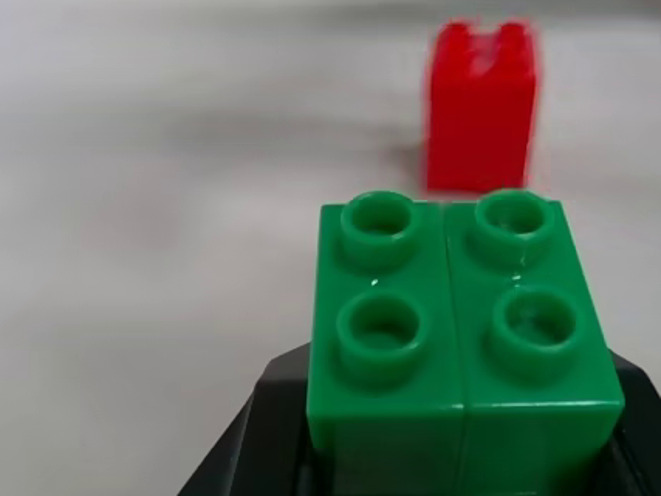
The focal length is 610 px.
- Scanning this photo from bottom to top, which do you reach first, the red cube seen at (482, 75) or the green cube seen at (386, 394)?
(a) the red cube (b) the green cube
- b
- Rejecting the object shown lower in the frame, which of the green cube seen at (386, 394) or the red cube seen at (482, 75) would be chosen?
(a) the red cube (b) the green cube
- a
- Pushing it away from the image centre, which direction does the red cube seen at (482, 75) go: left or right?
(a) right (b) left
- a
